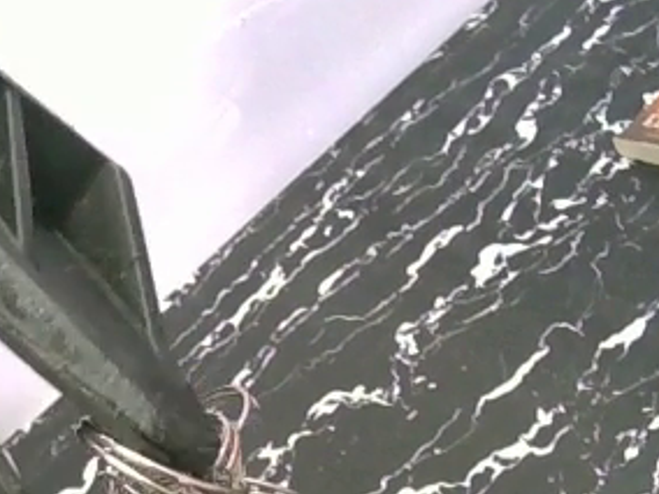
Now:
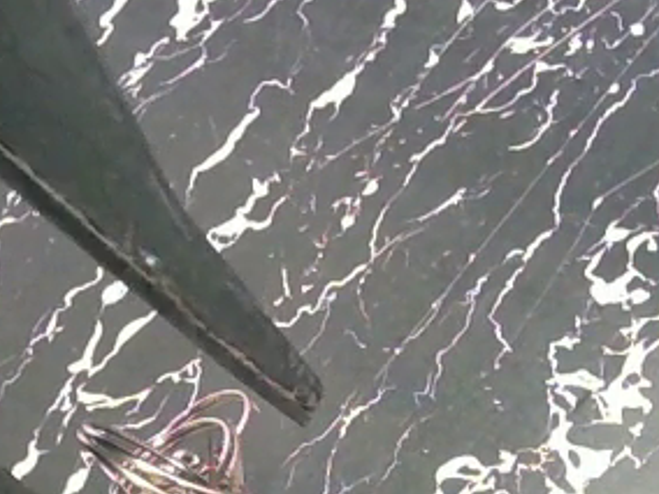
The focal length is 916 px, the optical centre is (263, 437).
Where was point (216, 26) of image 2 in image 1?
[513, 276]
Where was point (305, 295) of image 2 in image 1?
out of view
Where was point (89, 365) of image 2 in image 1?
out of view
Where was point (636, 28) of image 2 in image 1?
out of view
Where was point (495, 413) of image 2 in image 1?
out of view
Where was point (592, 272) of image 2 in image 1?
out of view
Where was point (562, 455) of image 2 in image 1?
out of view
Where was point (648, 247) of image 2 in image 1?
out of view
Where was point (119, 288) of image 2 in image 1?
out of view
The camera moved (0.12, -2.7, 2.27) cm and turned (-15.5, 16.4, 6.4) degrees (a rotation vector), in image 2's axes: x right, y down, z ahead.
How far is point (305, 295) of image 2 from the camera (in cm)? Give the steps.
Same point in image 1: out of view, so can't triangulate
Estimated depth: about 46.4 cm
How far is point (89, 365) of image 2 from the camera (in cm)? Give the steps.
Same point in image 1: out of view, so can't triangulate
Estimated depth: about 49.2 cm
